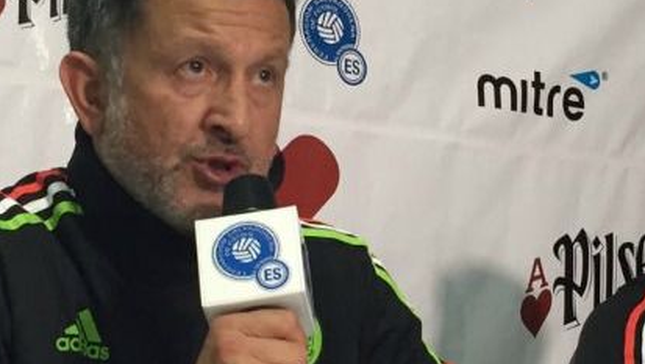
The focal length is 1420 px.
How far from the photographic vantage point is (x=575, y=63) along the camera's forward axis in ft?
8.42

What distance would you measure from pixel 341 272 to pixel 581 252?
104 cm

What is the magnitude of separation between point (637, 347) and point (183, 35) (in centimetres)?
85

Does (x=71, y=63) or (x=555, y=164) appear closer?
(x=71, y=63)

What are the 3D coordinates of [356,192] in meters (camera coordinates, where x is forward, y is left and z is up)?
(2.24, -0.05, -0.02)

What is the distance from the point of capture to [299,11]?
2173 millimetres

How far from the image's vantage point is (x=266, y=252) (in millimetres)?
1030

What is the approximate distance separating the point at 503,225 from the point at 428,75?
0.30 m

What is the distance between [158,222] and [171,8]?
218 millimetres

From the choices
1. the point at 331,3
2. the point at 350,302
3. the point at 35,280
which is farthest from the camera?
the point at 331,3

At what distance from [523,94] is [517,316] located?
0.39 metres

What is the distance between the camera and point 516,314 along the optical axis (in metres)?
2.45

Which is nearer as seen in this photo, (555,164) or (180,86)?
(180,86)

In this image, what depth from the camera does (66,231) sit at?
1.43 meters

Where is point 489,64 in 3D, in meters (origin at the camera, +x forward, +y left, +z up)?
(2.43, -0.29, 0.20)

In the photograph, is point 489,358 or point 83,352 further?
point 489,358

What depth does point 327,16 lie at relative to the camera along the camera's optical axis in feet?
7.27

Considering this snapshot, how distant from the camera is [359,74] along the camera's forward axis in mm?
2252

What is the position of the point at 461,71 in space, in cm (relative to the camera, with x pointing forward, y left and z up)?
(239, -23, 19)

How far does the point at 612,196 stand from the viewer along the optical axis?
2613 millimetres

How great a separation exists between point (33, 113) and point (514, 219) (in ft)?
2.98

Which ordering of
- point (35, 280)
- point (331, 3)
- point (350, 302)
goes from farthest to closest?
point (331, 3) > point (350, 302) > point (35, 280)

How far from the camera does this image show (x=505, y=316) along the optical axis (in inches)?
95.8
